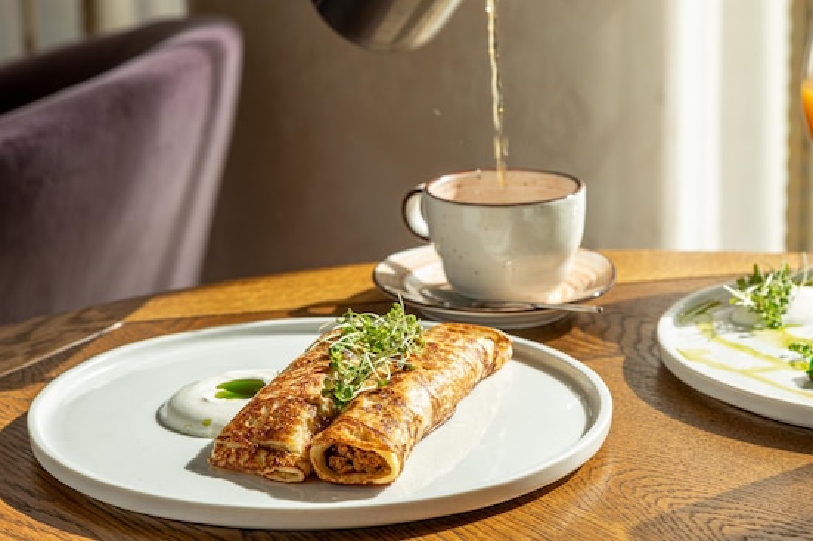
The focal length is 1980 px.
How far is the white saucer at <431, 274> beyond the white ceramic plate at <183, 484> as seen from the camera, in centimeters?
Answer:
33.3 centimeters
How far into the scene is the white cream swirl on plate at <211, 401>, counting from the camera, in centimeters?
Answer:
95.7 centimeters
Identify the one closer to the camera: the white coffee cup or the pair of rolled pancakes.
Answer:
the pair of rolled pancakes
